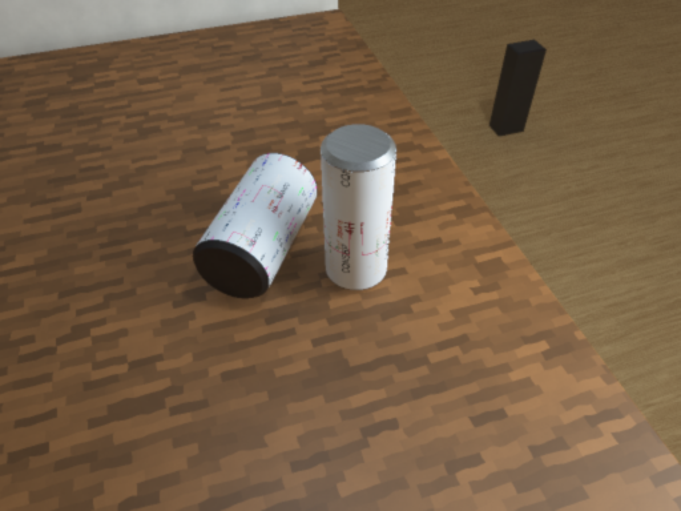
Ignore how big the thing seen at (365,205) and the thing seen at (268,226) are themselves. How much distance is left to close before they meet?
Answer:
around 3 centimetres
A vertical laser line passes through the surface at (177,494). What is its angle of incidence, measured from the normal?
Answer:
around 0 deg
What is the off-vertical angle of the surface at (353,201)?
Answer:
around 0 deg
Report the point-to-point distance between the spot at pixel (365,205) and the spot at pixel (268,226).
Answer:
around 9 centimetres
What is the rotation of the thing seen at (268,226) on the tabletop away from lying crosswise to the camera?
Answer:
around 72 deg
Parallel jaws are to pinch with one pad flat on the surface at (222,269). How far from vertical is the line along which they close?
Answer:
around 90 deg
